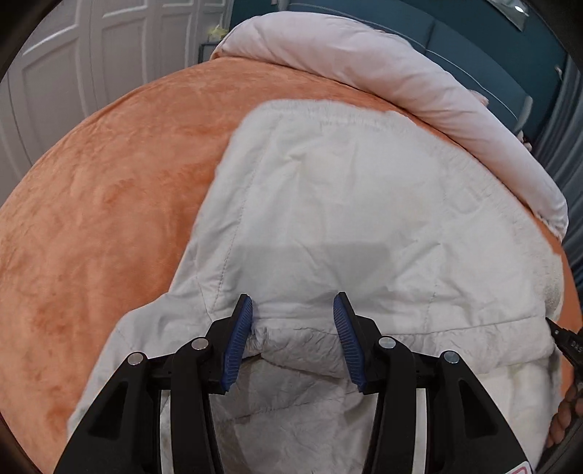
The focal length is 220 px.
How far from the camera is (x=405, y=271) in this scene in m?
0.140

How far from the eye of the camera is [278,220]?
14.0cm

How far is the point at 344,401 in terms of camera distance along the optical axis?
0.333 ft

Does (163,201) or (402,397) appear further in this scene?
(163,201)

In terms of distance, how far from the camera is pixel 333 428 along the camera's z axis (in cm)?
9.2

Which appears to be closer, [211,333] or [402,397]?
[402,397]

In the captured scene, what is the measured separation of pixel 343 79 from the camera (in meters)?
0.512

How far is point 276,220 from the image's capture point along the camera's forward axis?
140 mm

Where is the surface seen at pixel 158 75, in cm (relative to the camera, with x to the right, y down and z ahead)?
(-74.8, -94.3, 81.6)

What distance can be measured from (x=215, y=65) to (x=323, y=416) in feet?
2.294

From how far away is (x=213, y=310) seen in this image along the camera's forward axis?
0.379 feet

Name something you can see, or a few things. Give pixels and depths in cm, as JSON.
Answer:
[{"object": "orange bedcover", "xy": [109, 190], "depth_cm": 15.0}]

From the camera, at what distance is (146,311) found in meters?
0.106

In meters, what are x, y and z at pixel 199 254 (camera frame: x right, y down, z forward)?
(-0.056, 0.006, 0.127)

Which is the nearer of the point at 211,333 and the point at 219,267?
the point at 211,333

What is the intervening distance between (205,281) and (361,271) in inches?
3.66

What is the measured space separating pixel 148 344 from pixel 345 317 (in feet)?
0.347

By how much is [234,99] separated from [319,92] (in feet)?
0.704
